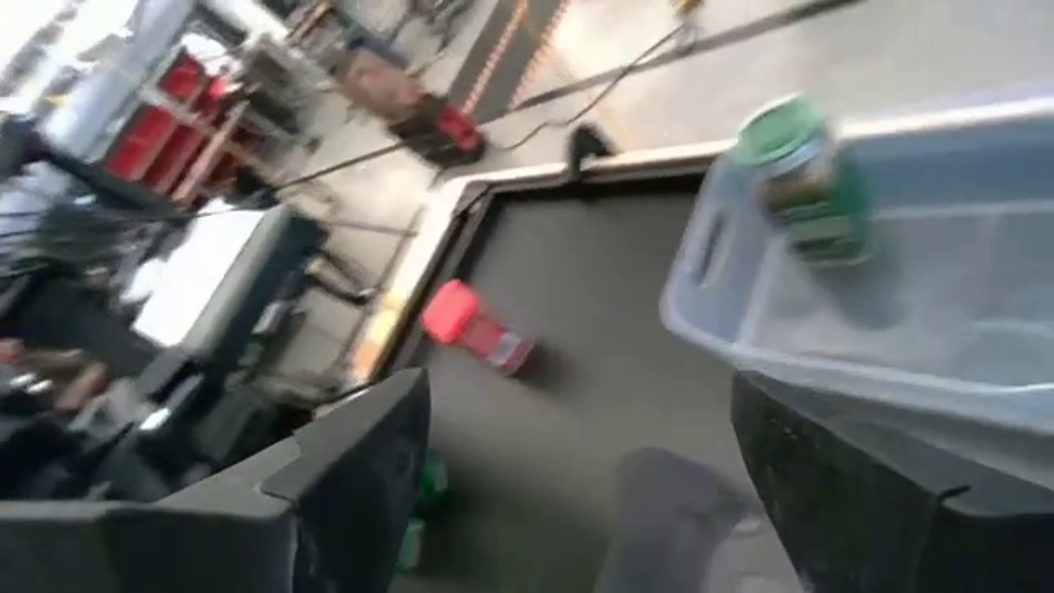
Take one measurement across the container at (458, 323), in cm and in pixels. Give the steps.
Actual size ≈ 10.4 cm
Edge pixels: (434, 298), (517, 368)
Size in the image = sqrt((517 - 434)^2 + (368 - 298)^2) = 109 px
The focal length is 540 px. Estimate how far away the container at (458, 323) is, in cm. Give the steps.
Distance from the camera = focal length * actual size / size in the image = 540 * 10.4 / 109 = 51.5 cm
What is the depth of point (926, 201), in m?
0.326
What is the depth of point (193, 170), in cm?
379.1
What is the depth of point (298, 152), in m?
4.264
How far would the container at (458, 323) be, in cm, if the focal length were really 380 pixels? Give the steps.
Distance from the camera = focal length * actual size / size in the image = 380 * 10.4 / 109 = 36.3 cm
